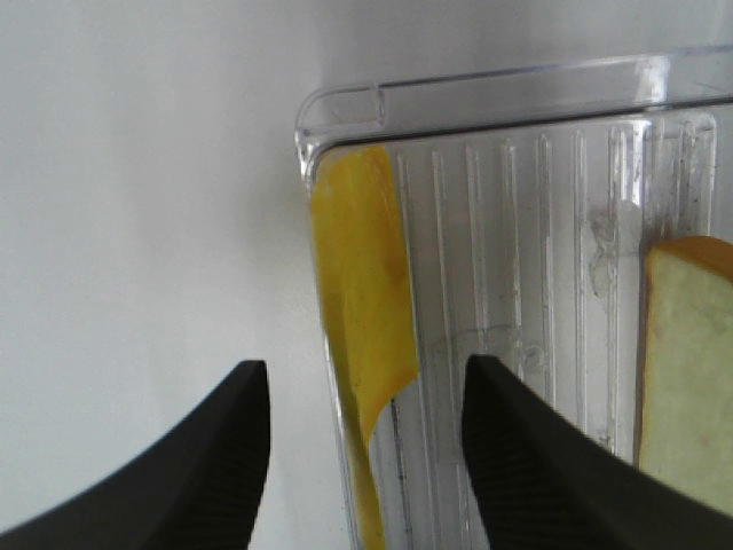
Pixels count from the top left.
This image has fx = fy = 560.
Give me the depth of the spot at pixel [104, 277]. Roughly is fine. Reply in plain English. The spot at pixel [104, 277] appears at a camera distance of 7 inches.
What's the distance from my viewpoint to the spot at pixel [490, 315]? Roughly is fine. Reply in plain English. In camera coordinates, the spot at pixel [490, 315] has a depth of 8 inches.
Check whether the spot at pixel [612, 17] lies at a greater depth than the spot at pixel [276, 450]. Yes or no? no
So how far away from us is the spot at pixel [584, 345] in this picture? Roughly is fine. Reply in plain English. The depth at the spot at pixel [584, 345] is 8 inches.
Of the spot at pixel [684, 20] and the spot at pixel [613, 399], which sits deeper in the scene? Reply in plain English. From the camera's viewpoint, the farther of the spot at pixel [684, 20] and the spot at pixel [613, 399] is the spot at pixel [613, 399].
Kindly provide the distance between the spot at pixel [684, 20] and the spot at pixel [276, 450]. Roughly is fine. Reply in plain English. Between the spot at pixel [684, 20] and the spot at pixel [276, 450], the distance is 8 inches.
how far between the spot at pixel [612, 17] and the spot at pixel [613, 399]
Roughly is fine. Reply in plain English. A straight line from the spot at pixel [612, 17] to the spot at pixel [613, 399] would be 5 inches long.
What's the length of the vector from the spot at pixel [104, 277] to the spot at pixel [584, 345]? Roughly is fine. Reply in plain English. The 3D distance between the spot at pixel [104, 277] and the spot at pixel [584, 345] comes to 7 inches.
